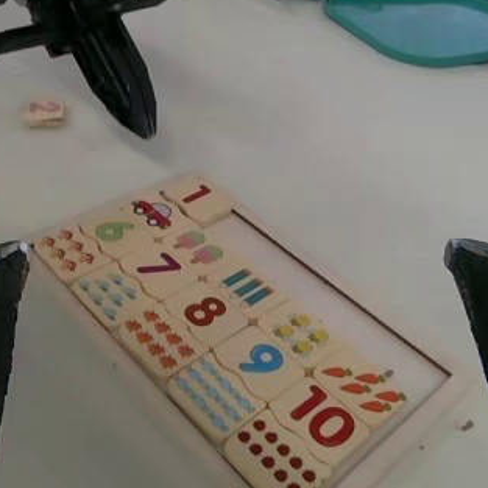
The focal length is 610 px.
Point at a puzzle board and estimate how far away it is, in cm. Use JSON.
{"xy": [267, 370], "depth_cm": 27.0}
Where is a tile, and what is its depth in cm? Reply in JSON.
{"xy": [267, 452], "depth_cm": 23.9}
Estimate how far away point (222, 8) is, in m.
0.621
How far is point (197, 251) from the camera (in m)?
0.327
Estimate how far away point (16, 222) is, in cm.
33.6
